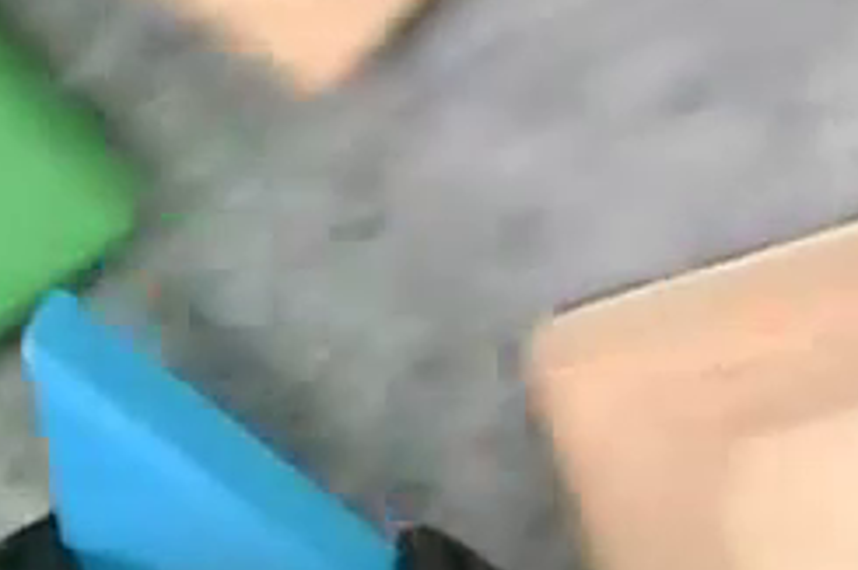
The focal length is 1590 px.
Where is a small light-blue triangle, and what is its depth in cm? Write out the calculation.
Pixel: (183, 498)
Opposite edges: (62, 539), (319, 486)
Size in pixels = sqrt((319 - 62)^2 + (539 - 486)^2) = 262 px
Real size: about 1.9 cm
Distance = focal length * real size / size in pixels = 1590 * 1.9 / 262 = 11.5 cm
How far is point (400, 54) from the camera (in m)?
0.110
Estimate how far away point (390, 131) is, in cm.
11.3
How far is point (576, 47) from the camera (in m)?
0.110
